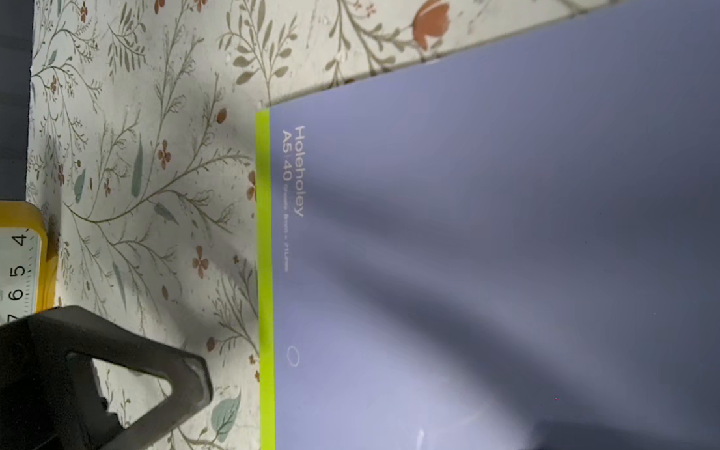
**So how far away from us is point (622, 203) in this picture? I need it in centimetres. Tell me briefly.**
The camera is 9.3cm from point (622, 203).

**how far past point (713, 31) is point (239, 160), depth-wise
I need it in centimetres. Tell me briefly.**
My estimate is 9.6cm.

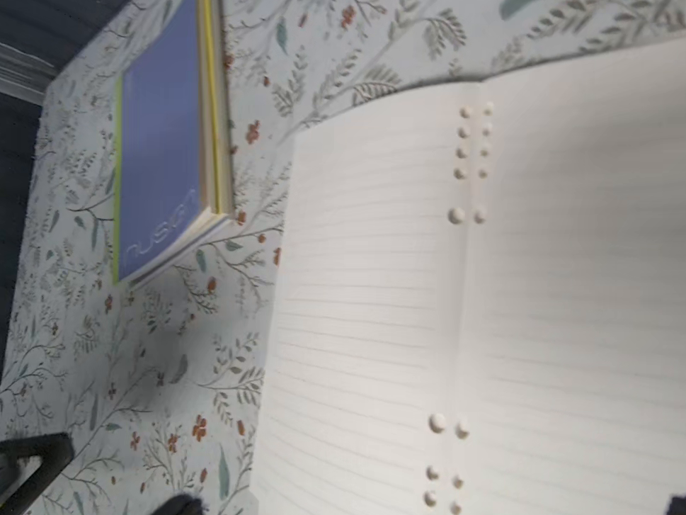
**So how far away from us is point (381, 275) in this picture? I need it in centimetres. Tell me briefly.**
The camera is 24.5cm from point (381, 275).

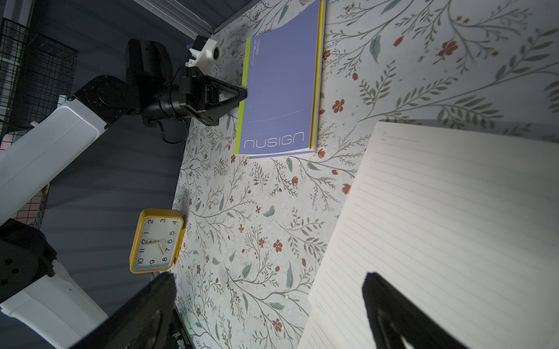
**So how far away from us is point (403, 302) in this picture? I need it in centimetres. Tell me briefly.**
The camera is 7.2cm from point (403, 302).

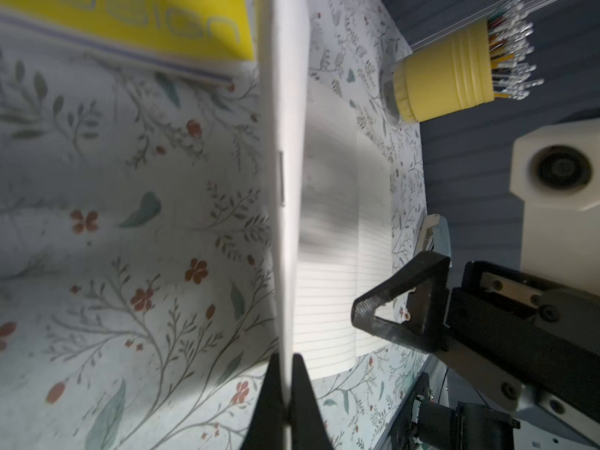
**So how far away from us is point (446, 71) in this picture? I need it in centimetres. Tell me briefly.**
The camera is 40.3cm from point (446, 71).

